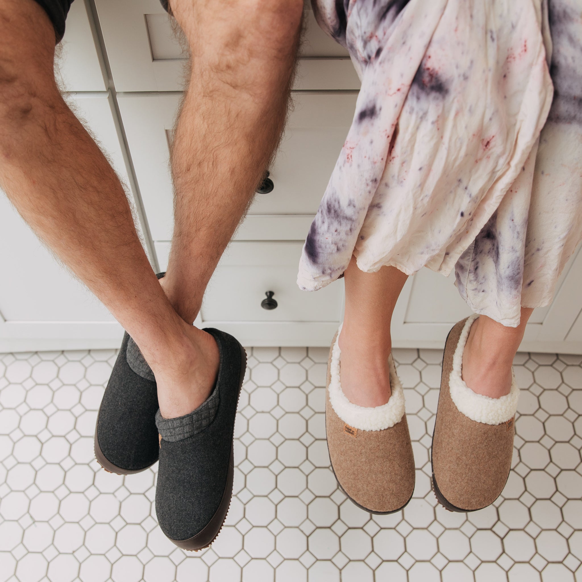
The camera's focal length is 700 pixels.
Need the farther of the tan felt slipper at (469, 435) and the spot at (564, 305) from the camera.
That would be the spot at (564, 305).

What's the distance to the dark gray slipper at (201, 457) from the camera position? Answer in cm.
The dark gray slipper at (201, 457) sits about 82.2 centimetres away.

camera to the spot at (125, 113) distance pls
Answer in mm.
Somewhere near 891 millimetres.

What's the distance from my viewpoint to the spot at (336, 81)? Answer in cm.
Estimated at 86.2 centimetres.

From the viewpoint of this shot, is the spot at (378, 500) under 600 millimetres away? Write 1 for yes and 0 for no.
0

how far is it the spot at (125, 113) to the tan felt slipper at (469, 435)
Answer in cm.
59.1 centimetres or so.

